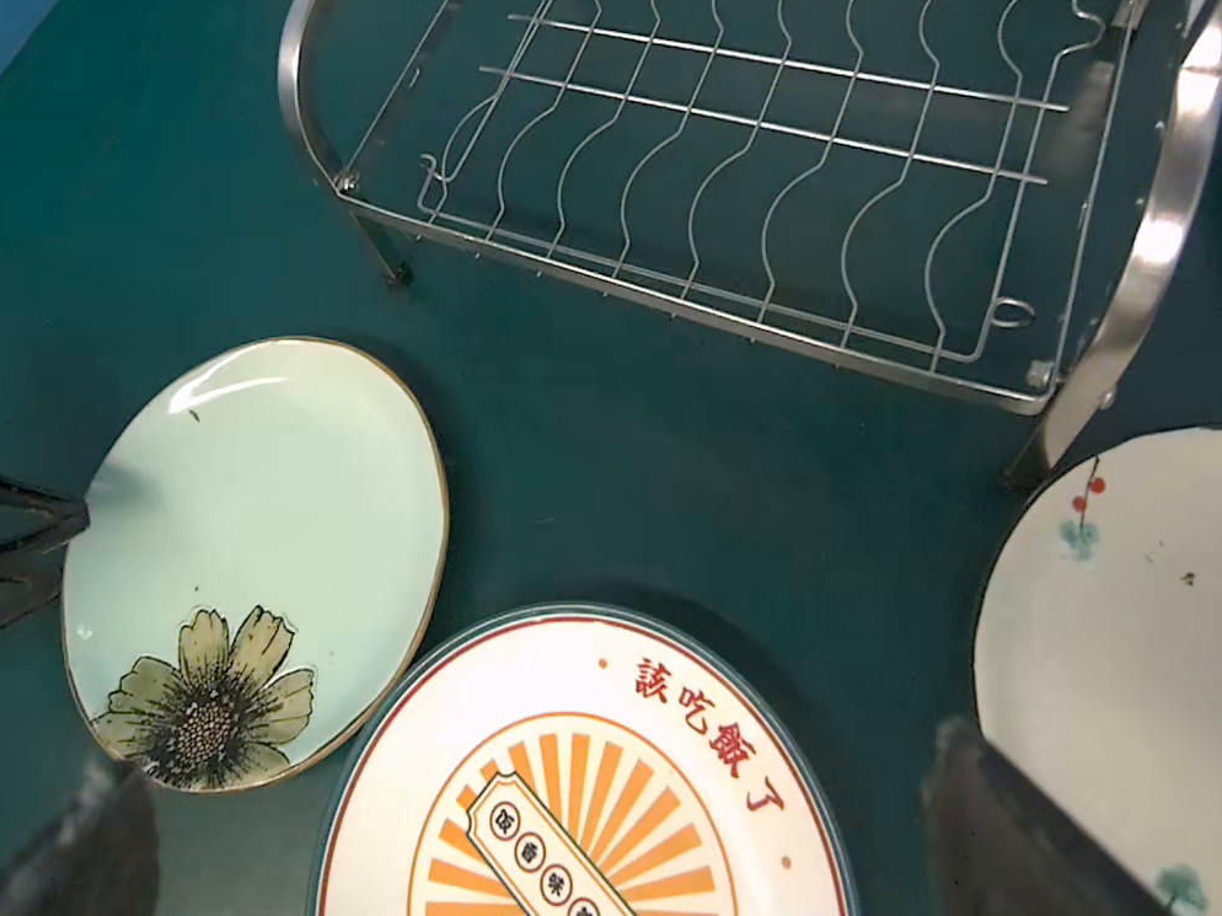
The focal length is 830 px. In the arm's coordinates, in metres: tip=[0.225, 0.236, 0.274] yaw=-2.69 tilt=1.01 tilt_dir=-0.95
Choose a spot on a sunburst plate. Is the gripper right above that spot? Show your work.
Sunburst plate: at (588, 872)
Where the gripper would land: (689, 844)
Gap right in the image ≈ -0.040 m
Gap up in the image ≈ -0.009 m
Image right, in the arm's axes = (cos(yaw), sin(yaw)) = (cos(-2.69), sin(-2.69)) = (-0.900, -0.436)
Image up, in the arm's axes = (-sin(yaw), cos(yaw)) = (0.436, -0.900)
Move = gap right · image right + gap up · image up = -0.040 · (-0.900, -0.436) + (-0.009) · (0.436, -0.900) = (0.032, 0.026) m
Goal = tip + move = (0.225, 0.236) + (0.032, 0.026) = (0.257, 0.262) m
Distance to move = √(0.032² + 0.026²) = 0.041 m
Lined up (within 0.02 m)? 0.041 ≥ 0.02, so no
